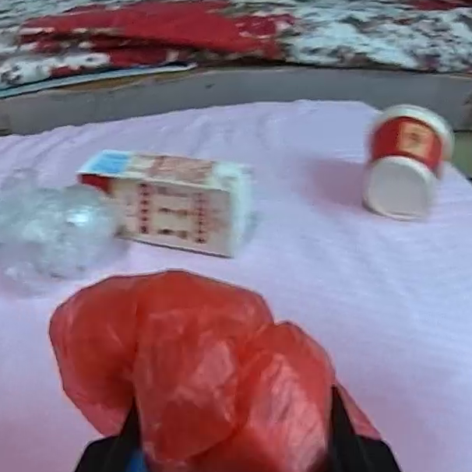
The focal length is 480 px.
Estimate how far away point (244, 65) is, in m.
0.539
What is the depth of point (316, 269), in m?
0.301
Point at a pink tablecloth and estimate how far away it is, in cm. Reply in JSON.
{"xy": [406, 310], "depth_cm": 27.4}
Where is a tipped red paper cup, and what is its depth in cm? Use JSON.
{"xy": [406, 162], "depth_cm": 31.4}
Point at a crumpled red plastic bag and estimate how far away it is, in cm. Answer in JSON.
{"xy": [203, 364], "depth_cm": 9.5}
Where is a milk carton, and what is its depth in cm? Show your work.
Pixel: (180, 209)
Edge pixels: (158, 246), (170, 155)
Size in the image = sqrt((170 - 158)^2 + (246 - 155)^2) = 92 px
Actual size: about 6.0 cm
Distance = focal length * actual size / size in the image = 480 * 6.0 / 92 = 31.3 cm
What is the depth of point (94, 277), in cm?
29.2
